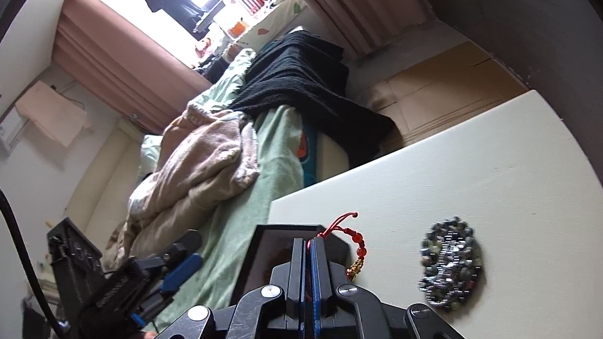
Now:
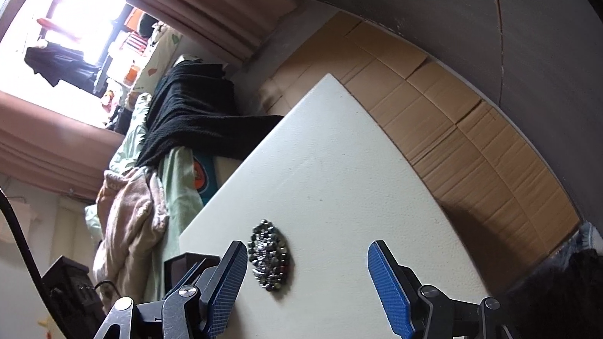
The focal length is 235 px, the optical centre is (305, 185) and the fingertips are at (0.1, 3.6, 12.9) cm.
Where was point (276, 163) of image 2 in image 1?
[468, 156]
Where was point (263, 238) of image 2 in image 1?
[451, 240]
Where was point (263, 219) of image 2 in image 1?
[453, 216]
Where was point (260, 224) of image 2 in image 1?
[448, 220]
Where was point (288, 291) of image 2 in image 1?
[466, 315]
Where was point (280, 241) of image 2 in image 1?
[476, 249]
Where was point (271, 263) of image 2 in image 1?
[459, 275]
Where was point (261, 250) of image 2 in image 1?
[449, 255]
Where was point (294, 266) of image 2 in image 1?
[484, 285]
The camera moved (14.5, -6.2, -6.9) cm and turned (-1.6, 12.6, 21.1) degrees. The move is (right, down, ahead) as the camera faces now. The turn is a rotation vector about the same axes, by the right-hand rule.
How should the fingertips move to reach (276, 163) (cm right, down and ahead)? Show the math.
Match in image 1: (468, 156)
Lens distortion: too large to triangulate
Depth ≈ 29.5 cm
Right of the camera = (x − centre x) × depth / focal length = (276 − 305) × 29.5 / 235 = -3.6 cm
Down from the camera = (y − centre y) × depth / focal length = (163 − 185) × 29.5 / 235 = -2.8 cm
Offset = (right, down, depth) − fingertips = (-3.6, -2.8, 29.5) − (0.1, 3.6, 12.9) = (-3.7, -6.4, 16.6) cm
Between the fingers? no
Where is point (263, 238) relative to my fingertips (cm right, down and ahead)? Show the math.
Match in image 1: (451, 240)
Lens distortion: too large to triangulate
Depth ≈ 26.9 cm
Right of the camera ≈ -4.9 cm
Down from the camera ≈ 6.3 cm
Offset = (right, down, depth) − fingertips = (-4.9, 6.3, 26.9) − (0.1, 3.6, 12.9) = (-5.0, 2.7, 14.0) cm
Between the fingers? no
